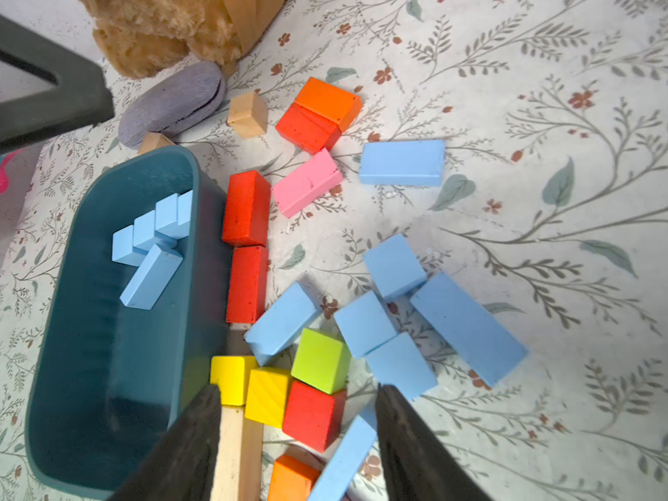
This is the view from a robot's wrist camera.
In the camera image, which way should you not move to go from the green cube at <323, 354> toward the light-blue block at <462, 322>, right or left?
left
If the photo were rotated a quarter turn clockwise, would the light-blue block at <462, 322> end up nearer the top or bottom?
bottom
Suppose you tipped the photo onto its side so its top edge faced right. Which of the blue block at <403, 163> or the red cube at <314, 411> would sit nearer the right edge?
the blue block
